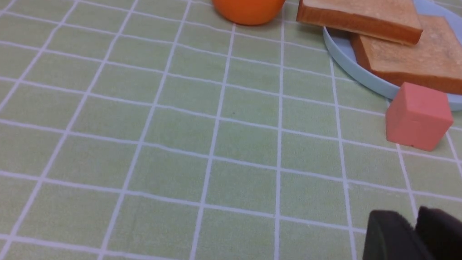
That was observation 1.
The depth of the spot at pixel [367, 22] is thirty-eight centimetres.
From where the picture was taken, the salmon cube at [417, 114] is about thirty centimetres away.
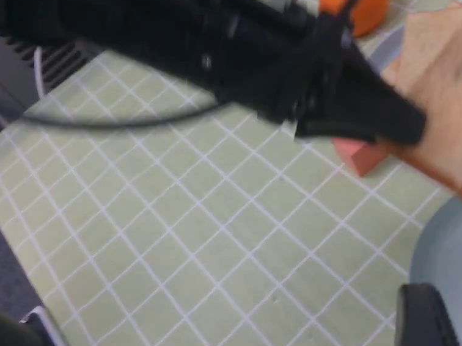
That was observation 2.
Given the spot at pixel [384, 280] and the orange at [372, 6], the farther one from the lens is the orange at [372, 6].
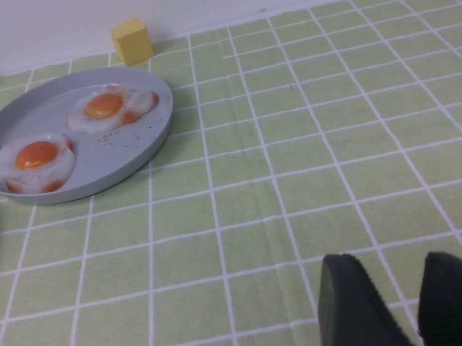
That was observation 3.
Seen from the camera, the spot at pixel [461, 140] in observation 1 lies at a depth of thirty-four centimetres.
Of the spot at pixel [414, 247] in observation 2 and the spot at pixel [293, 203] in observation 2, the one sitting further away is the spot at pixel [293, 203] in observation 2.
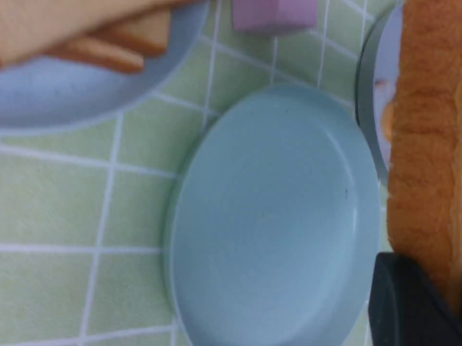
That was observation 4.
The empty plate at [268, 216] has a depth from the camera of twenty-six centimetres.
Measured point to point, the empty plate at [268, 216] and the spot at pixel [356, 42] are sixteen centimetres apart.
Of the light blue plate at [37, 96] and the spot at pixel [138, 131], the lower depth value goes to the light blue plate at [37, 96].
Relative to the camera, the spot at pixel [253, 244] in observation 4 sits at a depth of twenty-five centimetres.
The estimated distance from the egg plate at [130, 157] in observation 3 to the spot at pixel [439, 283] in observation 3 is thirty-one centimetres.
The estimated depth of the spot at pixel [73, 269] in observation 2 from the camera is sixty-one centimetres.
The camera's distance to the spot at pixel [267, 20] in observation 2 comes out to thirty-three centimetres.
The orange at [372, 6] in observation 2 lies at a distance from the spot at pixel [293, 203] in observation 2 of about twenty-four centimetres.
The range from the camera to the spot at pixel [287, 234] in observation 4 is twenty-seven centimetres.
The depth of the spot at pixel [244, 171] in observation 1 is twenty-eight centimetres.
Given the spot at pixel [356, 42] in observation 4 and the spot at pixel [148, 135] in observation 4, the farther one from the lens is the spot at pixel [356, 42] in observation 4.
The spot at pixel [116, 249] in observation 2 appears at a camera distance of sixty centimetres.
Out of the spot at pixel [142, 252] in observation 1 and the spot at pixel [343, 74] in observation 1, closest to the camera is the spot at pixel [142, 252] in observation 1.
